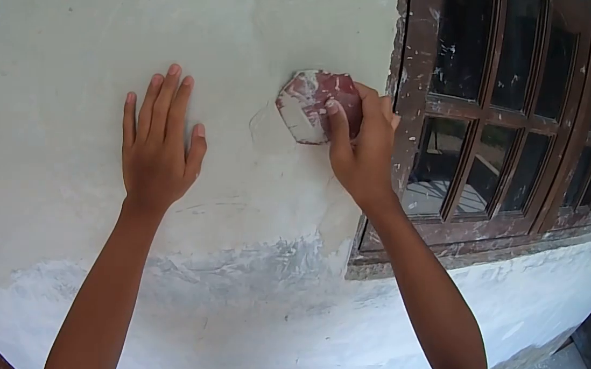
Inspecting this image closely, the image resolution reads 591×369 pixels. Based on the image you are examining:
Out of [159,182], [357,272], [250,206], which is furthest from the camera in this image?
[357,272]

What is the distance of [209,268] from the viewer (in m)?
0.50

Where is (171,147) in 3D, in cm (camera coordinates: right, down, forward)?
(-13.7, -4.2, 34.9)

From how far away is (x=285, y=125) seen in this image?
0.40m

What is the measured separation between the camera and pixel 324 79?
0.35 meters

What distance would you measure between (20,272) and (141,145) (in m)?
0.40

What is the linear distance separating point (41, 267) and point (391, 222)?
0.56 meters

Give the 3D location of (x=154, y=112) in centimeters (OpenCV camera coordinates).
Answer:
(-15.1, -8.1, 33.0)

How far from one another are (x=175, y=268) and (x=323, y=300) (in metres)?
0.28

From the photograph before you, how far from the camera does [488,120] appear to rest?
50.4 cm

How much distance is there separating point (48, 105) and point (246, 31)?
0.26 meters

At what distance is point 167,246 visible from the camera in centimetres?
46.2

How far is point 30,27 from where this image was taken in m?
0.26

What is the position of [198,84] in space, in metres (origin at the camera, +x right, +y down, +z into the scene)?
(-0.107, -0.115, 0.351)

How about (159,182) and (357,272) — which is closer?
(159,182)

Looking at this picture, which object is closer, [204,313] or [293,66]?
[293,66]

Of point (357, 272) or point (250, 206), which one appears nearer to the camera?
point (250, 206)

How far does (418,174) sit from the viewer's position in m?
3.92

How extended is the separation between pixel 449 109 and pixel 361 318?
17.68 inches

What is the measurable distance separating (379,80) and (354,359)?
704 mm

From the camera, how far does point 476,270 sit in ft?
2.13

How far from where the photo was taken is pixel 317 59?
0.36m

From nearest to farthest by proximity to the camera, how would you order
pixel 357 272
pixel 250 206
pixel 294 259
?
pixel 250 206, pixel 294 259, pixel 357 272
